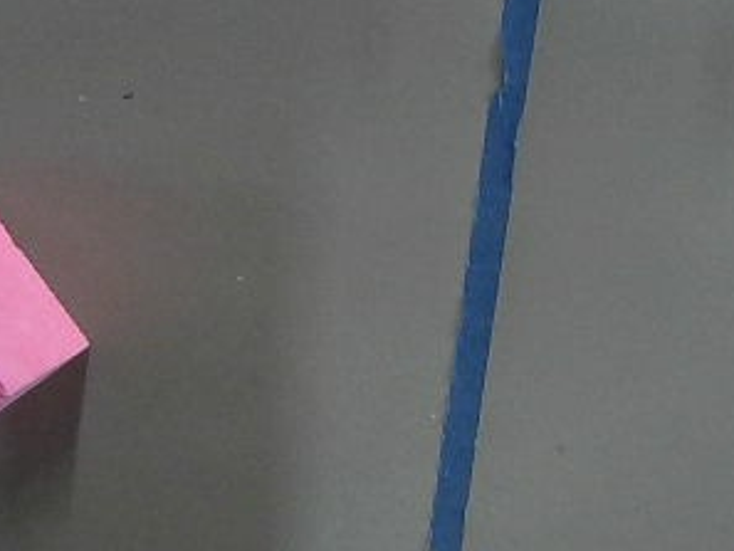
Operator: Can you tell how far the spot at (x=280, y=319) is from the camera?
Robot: Approximately 0.337 m.
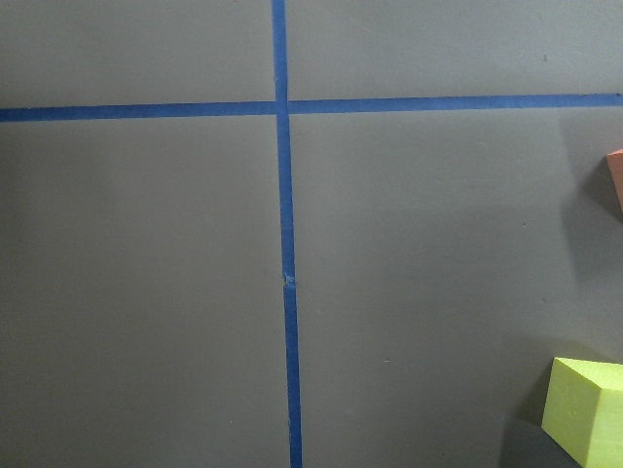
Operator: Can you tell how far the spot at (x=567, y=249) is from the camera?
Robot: Approximately 0.367 m.
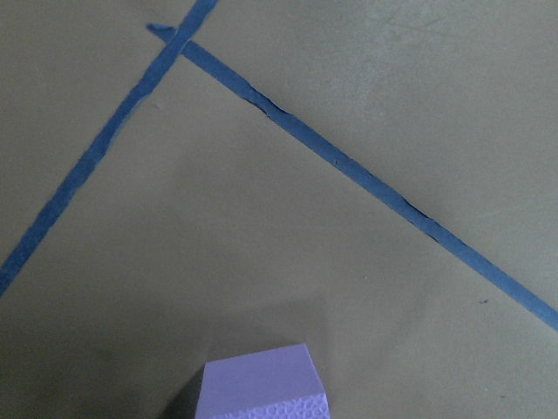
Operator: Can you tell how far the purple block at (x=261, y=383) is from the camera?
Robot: Approximately 0.190 m.
